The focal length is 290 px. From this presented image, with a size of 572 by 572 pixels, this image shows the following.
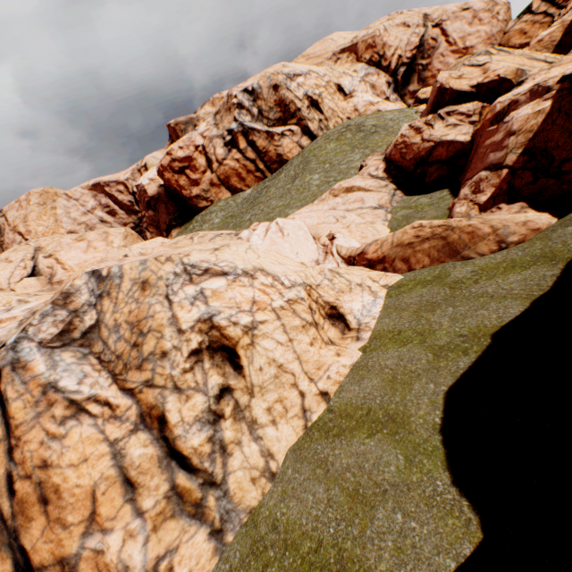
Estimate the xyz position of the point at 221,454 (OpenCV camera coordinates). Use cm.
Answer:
(-165, 428, 727)

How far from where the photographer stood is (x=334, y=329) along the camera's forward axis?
10688mm

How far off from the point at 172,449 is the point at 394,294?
9210 millimetres

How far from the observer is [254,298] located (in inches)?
352

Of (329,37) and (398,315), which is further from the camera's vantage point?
(329,37)

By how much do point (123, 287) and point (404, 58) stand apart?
66.0 metres

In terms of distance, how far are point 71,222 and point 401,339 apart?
81295mm

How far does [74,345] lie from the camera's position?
329 inches

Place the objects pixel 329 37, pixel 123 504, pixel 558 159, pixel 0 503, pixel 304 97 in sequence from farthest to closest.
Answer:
pixel 329 37
pixel 304 97
pixel 558 159
pixel 0 503
pixel 123 504

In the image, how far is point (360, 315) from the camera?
36.1 feet

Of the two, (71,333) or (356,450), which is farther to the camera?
(71,333)

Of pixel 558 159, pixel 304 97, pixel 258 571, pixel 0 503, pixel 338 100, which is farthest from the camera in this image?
pixel 338 100

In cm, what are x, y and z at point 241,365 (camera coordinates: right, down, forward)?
(-125, 224, 810)

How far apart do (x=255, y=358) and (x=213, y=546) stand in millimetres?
4364

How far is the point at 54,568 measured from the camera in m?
6.41

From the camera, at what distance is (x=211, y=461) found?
279 inches

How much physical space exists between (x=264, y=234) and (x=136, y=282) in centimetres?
806

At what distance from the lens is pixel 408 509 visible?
5.35 m

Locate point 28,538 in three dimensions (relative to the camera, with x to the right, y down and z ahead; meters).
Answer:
(-6.03, 5.90, 6.69)

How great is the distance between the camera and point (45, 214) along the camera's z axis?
66.7 m

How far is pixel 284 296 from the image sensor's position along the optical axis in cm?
938

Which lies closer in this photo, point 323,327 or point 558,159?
point 323,327

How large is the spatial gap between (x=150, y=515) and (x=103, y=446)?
1.92 meters
